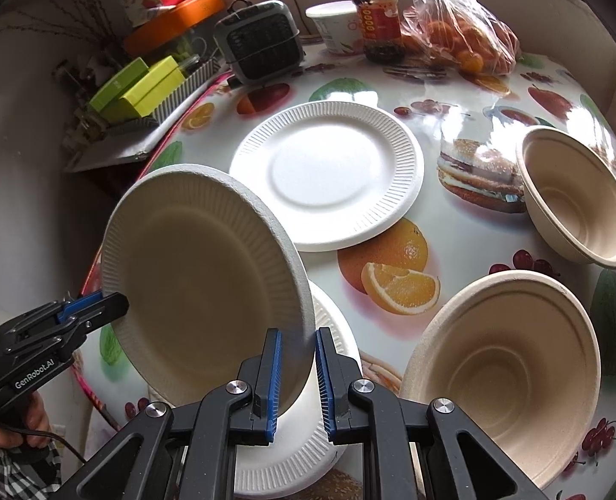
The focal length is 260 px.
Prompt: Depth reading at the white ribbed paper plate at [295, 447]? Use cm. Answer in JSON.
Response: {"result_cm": 12.7}

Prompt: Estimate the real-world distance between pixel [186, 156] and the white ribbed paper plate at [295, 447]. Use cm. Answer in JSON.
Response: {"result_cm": 35.7}

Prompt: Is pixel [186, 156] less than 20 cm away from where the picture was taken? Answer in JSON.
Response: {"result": false}

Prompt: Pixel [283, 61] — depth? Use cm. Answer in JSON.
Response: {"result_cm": 33.4}

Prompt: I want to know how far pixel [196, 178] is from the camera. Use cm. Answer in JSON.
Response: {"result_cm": 13.3}

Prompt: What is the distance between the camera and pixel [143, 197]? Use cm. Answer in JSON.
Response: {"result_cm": 14.5}

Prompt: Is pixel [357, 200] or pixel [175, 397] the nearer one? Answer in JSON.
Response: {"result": "pixel [175, 397]"}

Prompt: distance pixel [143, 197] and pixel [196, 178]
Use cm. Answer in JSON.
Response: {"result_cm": 4.7}

